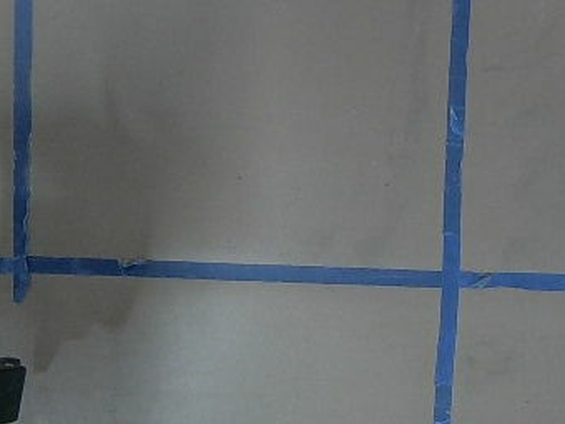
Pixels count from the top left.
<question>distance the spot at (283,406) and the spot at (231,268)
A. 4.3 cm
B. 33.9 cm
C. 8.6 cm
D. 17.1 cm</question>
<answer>C</answer>
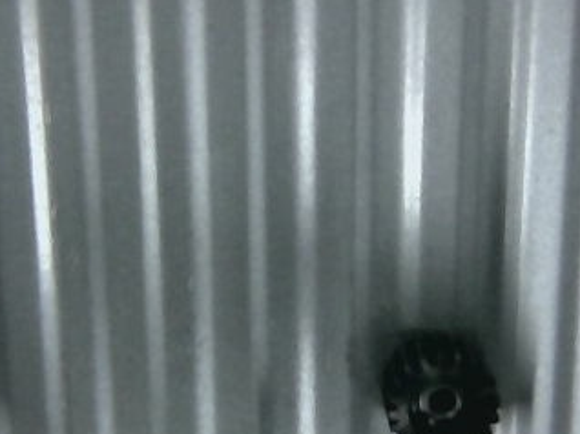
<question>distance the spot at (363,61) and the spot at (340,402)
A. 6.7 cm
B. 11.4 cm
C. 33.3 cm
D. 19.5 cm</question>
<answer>A</answer>
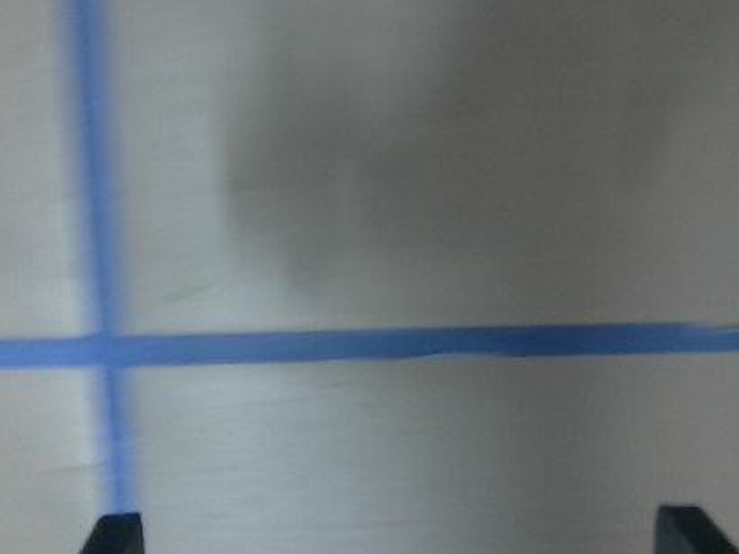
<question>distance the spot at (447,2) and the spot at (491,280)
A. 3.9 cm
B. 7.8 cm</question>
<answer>B</answer>
